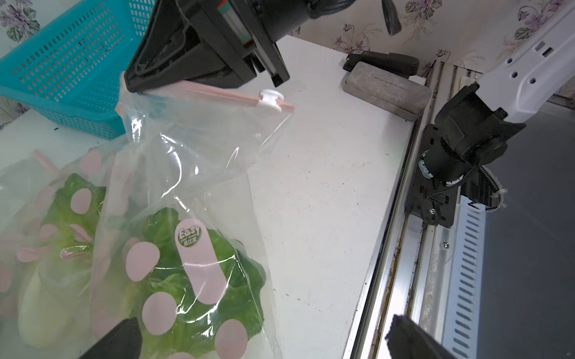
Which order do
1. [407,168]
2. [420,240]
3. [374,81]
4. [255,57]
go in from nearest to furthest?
[255,57] < [420,240] < [407,168] < [374,81]

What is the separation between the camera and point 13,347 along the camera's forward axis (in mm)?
284

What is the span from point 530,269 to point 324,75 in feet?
1.588

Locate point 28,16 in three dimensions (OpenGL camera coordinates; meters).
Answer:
(-0.510, 0.301, -0.467)

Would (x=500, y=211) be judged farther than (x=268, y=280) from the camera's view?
Yes

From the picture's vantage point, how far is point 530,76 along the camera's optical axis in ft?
1.020

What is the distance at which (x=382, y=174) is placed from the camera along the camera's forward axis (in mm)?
472

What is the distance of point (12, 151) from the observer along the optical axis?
429mm

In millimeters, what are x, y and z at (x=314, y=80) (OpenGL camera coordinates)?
(58, 209, -590)

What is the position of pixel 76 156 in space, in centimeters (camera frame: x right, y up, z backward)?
(-38.3, 3.9, -43.4)

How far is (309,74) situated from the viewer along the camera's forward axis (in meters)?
0.600

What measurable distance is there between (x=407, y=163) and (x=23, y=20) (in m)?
0.779

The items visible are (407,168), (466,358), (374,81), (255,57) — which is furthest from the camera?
(374,81)

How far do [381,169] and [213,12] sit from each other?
0.410 metres

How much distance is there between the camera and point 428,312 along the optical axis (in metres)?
0.358

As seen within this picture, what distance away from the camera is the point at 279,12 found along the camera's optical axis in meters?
0.138

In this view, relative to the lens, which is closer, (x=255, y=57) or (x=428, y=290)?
(x=255, y=57)

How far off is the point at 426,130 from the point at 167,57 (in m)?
0.505

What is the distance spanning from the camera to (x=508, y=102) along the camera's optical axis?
33.0 cm

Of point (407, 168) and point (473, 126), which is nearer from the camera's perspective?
point (473, 126)

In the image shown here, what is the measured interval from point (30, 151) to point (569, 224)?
931mm

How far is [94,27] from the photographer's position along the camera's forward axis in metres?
0.531

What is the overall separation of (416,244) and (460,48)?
47.3cm
